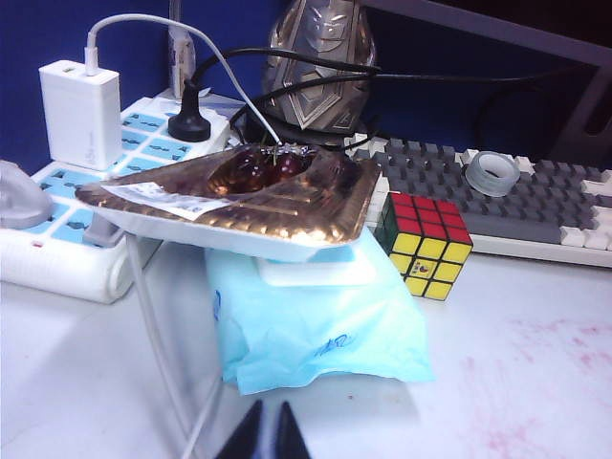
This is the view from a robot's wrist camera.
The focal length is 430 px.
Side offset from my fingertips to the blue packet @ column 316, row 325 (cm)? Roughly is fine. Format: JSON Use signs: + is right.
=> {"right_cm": 1}
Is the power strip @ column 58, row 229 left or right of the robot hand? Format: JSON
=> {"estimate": "left"}
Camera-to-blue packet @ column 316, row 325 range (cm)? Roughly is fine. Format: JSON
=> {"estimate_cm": 23}
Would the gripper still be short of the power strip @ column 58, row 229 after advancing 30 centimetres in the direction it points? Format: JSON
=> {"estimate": false}
